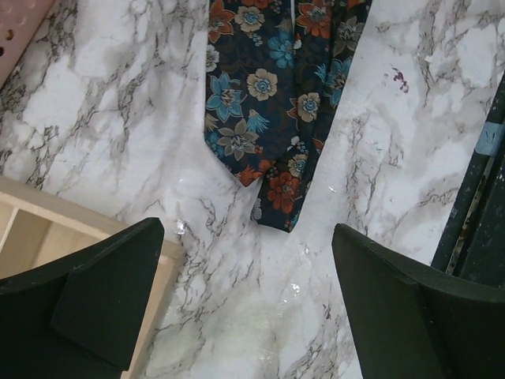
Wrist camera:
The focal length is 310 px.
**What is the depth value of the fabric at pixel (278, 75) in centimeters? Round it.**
25 centimeters

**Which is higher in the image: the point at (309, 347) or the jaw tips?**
The jaw tips

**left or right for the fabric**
Right

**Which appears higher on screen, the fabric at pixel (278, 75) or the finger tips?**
The fabric at pixel (278, 75)

